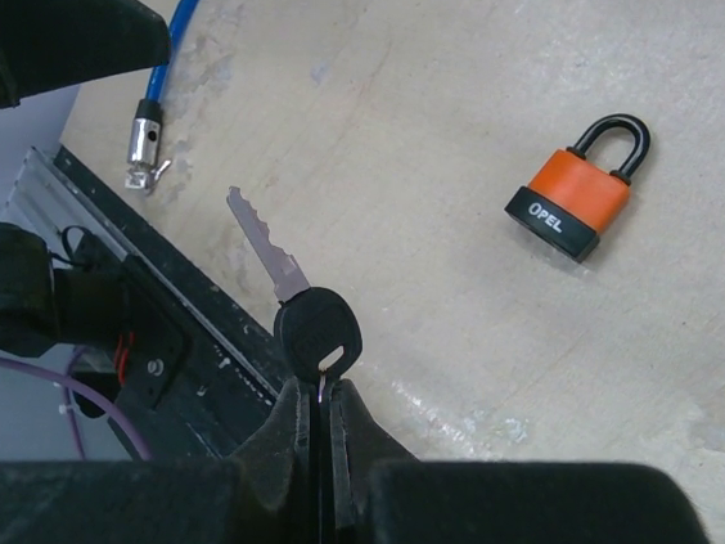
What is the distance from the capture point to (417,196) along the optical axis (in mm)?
349

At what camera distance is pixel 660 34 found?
286 millimetres

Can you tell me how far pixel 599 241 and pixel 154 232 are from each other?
14.64 inches

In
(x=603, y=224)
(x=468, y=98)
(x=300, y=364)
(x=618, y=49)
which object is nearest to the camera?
(x=300, y=364)

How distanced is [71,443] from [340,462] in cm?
51.8

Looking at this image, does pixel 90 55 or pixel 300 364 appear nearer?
pixel 300 364

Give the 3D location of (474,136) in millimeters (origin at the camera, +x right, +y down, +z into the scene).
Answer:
(66, -80, 334)

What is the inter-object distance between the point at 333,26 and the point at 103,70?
0.869ft

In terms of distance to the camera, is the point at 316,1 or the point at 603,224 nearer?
the point at 603,224

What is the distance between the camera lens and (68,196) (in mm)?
585

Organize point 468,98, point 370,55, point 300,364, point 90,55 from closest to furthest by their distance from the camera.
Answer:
point 300,364
point 90,55
point 468,98
point 370,55

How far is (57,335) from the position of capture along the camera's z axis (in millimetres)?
415

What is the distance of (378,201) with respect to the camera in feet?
1.199

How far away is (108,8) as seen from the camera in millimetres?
170

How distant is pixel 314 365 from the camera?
13.8 cm

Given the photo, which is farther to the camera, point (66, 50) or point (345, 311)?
point (66, 50)

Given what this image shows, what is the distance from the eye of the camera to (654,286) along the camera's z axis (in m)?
0.271

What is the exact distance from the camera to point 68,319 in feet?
1.402

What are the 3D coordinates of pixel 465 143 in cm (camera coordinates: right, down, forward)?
(6.1, -7.7, 33.7)

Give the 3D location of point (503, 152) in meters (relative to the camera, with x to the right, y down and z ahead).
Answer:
(0.080, -0.068, 0.323)

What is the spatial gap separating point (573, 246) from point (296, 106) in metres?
0.238

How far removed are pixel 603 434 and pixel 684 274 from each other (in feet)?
0.275

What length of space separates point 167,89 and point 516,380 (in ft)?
1.349
